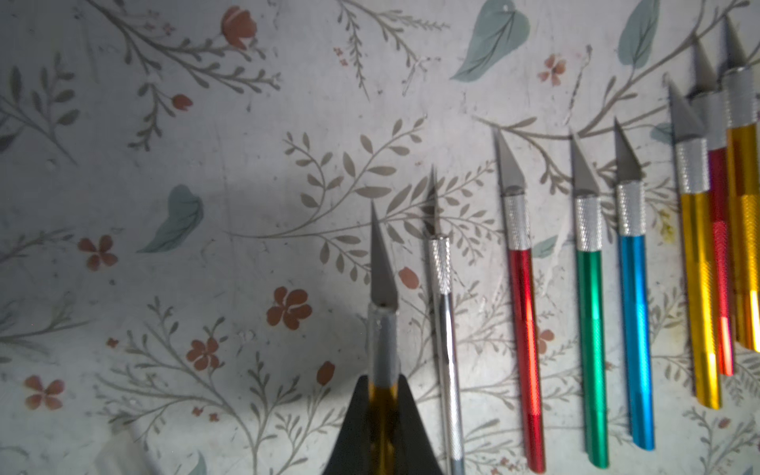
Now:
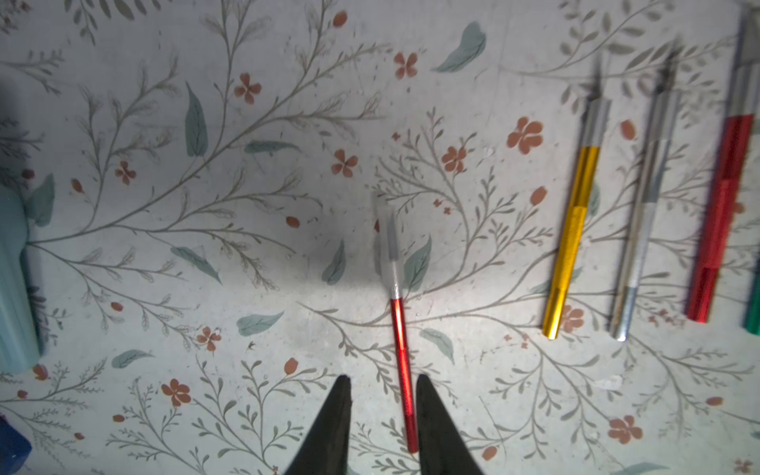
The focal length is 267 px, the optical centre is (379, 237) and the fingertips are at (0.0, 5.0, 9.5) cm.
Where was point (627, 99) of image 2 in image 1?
[398, 244]
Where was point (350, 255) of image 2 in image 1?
out of view
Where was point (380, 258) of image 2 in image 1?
out of view
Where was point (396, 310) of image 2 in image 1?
out of view
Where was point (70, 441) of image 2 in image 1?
out of view
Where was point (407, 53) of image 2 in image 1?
[96, 237]
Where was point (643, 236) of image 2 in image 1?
[453, 398]
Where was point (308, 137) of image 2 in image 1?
out of view
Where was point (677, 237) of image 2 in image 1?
[495, 380]
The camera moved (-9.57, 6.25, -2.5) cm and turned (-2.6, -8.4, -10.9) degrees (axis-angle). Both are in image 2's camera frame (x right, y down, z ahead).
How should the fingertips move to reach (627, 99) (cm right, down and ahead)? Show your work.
Match in image 1: (398, 244)
Lens distortion: small
With the camera's turn undone = (398, 244) rotated by (2.6, 8.4, 10.9) degrees = (437, 239)
Disparity in x = 437 - 627 = -190 px
Pixels from centre = 437 - 379 = 58 px
Depth = (focal length · move right - pixels from centre · move ahead) / disparity = (267 · (-9.57) - 58 · (-2.5)) / (-190) = (-2555.19 - (-145)) / (-190) = -2410.19 / (-190) = 12.7 cm
Right of the camera ≈ 11.9 cm
Down from the camera ≈ -6.2 cm
From the fingertips = (right, down, depth) - fingertips = (11.9, -6.2, 12.7) - (0.0, 5.0, 9.5) = (11.9, -11.2, 3.2) cm
If I closed now, would that point be between the fingertips? no
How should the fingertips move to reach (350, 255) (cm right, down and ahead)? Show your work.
Match in image 1: out of view, so can't triangulate
Depth by eye ≈ 14.9 cm
Right of the camera = (x - centre x) · depth / focal length = (350 - 379) · 14.9 / 267 = -1.6 cm
Down from the camera = (y - centre y) · depth / focal length = (255 - 237) · 14.9 / 267 = 1.0 cm
From the fingertips = (right, down, depth) - fingertips = (-1.6, 1.0, 14.9) - (0.0, 5.0, 9.5) = (-1.6, -4.0, 5.4) cm
If I closed now, would that point be between the fingertips? no
